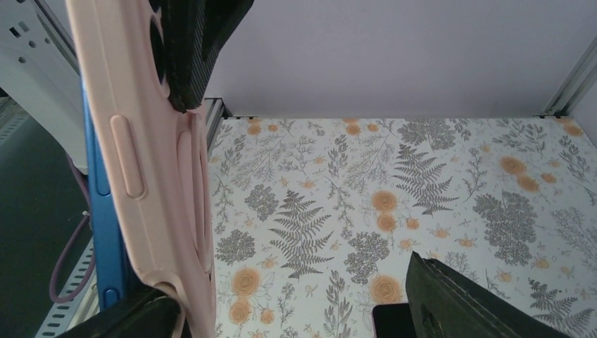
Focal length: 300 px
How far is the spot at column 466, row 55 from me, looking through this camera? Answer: 56.4 centimetres
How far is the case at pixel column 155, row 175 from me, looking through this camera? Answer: 6.4 centimetres
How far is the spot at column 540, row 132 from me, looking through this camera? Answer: 56.4 centimetres
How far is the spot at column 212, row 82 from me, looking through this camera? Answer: 67.1 centimetres
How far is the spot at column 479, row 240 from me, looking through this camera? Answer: 44.2 centimetres
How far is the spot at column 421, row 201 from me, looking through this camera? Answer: 49.2 centimetres
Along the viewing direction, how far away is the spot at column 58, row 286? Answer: 44.9 centimetres
